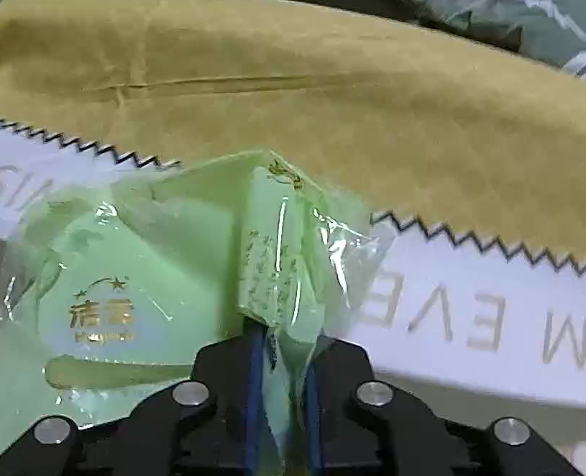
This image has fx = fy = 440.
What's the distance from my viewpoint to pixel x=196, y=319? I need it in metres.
0.118 metres
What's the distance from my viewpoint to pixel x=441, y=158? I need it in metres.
0.151 metres
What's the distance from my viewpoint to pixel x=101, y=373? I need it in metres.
0.112 metres
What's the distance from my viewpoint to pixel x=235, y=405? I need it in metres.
0.081 metres
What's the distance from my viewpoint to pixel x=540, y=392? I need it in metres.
0.120 metres
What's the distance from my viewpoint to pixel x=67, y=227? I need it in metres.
0.136 metres
